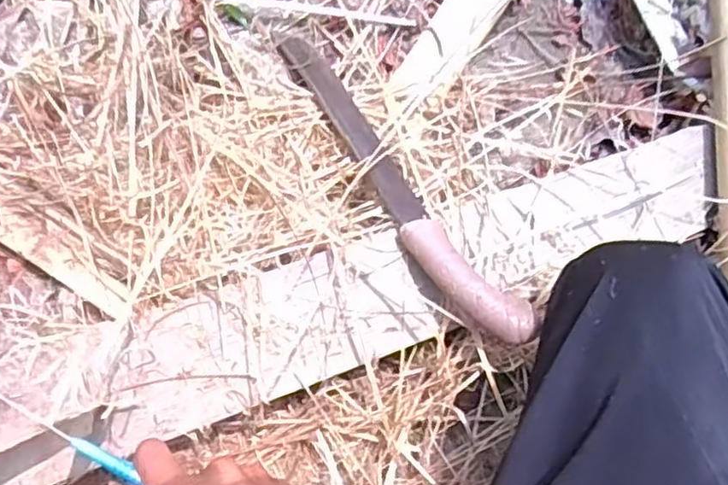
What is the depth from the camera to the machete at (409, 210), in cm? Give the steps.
Opposite edges: (278, 46), (528, 342)
Physical span parallel to the image plane ≈ 33.8 cm
Apparent span = √((528 − 278)² + (342 − 46)²) = 387 px
Focal length ≈ 680 px
Distance from the camera = focal length × physical span / apparent span = 680 × 33.8 / 387 = 59.4 cm
